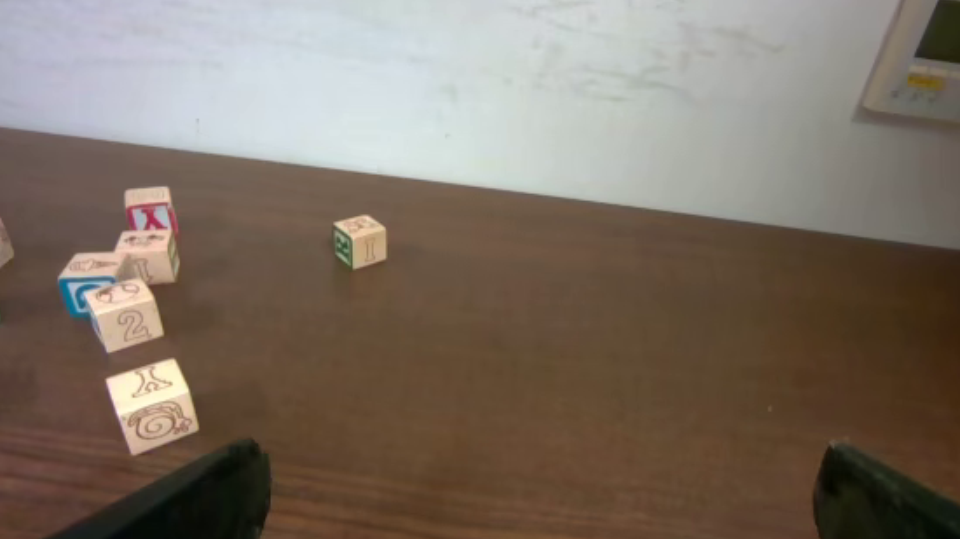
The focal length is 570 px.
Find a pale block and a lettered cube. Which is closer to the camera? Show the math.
Pale block: at (128, 325), depth ≈ 33.5 cm
Lettered cube: at (150, 396), depth ≈ 27.3 cm
Compare the depths: 27.3 < 33.5
Closer: lettered cube
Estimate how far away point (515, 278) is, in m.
0.470
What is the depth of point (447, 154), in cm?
61.4
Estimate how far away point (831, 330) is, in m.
0.467
